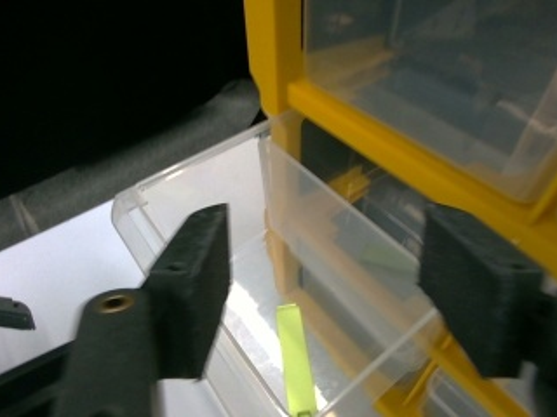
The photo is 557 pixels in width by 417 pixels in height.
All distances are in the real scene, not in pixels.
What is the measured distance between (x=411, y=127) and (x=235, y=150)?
0.281ft

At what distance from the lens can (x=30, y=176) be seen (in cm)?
129.3

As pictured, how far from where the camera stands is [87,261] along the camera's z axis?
1.267ft

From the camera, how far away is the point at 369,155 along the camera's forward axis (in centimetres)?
16.2

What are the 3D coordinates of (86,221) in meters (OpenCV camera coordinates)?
(-0.211, 0.014, 0.423)

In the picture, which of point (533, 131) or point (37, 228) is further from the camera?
point (37, 228)

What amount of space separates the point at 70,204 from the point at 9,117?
0.311m

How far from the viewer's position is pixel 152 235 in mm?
147

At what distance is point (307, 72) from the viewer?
0.588ft

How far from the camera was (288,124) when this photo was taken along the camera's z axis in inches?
7.82

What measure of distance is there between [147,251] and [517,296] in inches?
4.49

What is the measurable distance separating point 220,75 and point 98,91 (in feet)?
1.510

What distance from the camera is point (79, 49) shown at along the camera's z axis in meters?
1.122

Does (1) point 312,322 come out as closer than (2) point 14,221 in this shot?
Yes

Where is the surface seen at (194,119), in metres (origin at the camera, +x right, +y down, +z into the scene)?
(-0.348, -0.372, 1.581)

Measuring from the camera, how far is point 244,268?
1.219 feet

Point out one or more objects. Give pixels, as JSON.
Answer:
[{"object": "clear drawer", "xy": [274, 287]}, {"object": "yellow-green strip", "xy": [295, 360]}]
